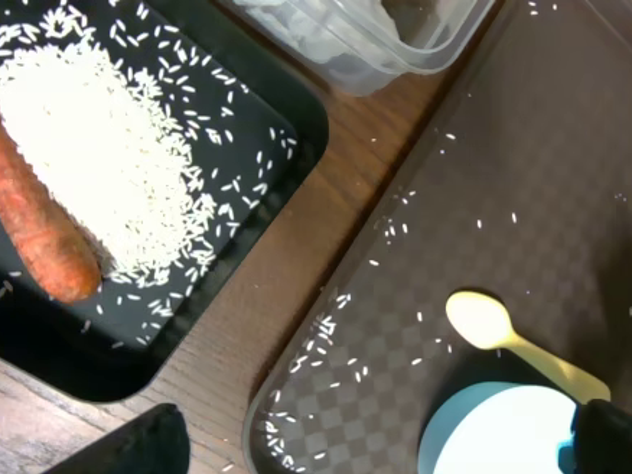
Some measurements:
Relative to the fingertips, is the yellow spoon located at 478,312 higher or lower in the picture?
higher

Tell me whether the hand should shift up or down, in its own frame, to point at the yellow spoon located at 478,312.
down

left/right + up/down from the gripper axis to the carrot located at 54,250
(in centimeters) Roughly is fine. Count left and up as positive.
[15, -2]

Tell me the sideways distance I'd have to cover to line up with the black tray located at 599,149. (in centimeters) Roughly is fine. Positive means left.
-17

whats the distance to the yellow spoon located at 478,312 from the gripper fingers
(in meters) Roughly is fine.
0.24

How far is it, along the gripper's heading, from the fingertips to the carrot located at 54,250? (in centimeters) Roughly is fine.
13

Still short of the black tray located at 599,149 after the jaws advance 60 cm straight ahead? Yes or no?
no

